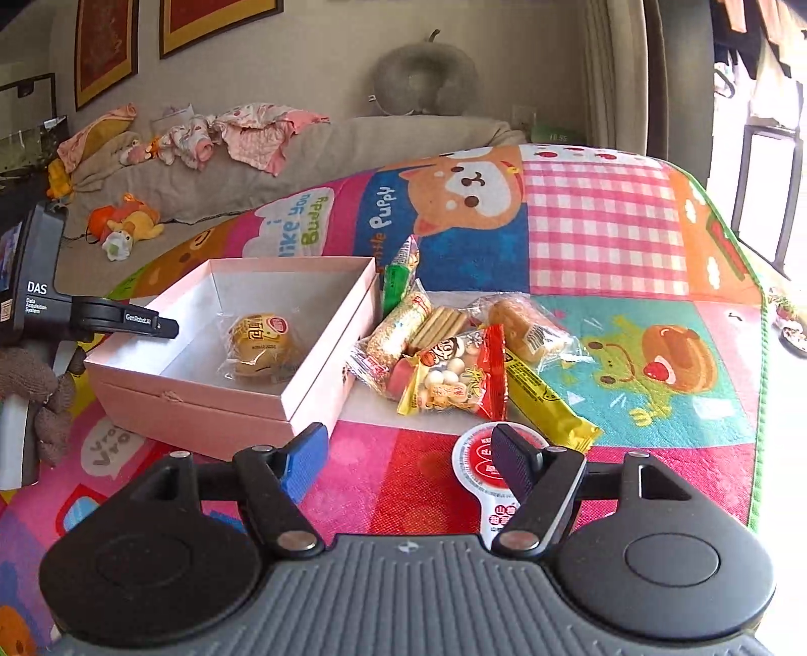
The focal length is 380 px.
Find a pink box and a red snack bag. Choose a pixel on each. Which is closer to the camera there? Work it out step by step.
Pink box: pixel (166, 390), depth ~ 19.8 cm
Red snack bag: pixel (460, 372), depth ~ 26.6 cm
Comparison: 19.8 < 26.6
Closer to the camera: pink box
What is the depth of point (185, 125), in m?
1.042
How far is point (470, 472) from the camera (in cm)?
20.4
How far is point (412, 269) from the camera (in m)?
0.345
